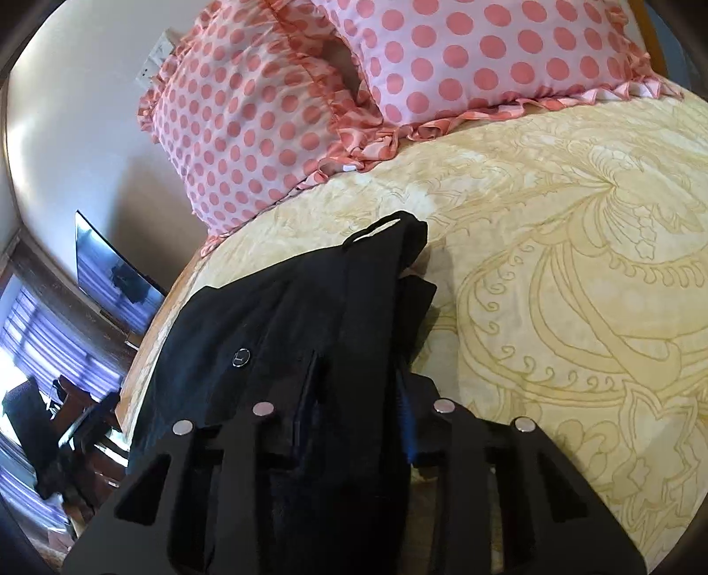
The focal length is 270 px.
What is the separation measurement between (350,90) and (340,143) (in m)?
0.122

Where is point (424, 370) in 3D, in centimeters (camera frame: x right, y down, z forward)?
(3.2, 3.8, 11.8)

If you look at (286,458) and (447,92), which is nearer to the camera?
(286,458)

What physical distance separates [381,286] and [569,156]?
0.574 feet

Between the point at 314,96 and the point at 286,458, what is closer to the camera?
the point at 286,458

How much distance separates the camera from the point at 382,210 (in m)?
0.228

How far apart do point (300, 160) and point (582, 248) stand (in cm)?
37.3

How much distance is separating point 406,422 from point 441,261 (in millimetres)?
104

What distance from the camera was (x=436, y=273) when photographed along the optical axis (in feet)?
0.494

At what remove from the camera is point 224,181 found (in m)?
0.435

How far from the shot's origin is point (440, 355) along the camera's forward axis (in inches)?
4.66

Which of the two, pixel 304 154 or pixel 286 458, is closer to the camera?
pixel 286 458

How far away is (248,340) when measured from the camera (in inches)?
6.89

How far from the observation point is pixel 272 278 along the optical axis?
211 millimetres

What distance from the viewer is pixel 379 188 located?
0.844 ft

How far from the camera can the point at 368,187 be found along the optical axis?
27.3cm

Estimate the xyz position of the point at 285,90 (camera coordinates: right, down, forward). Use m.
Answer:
(-0.101, -0.294, 0.317)
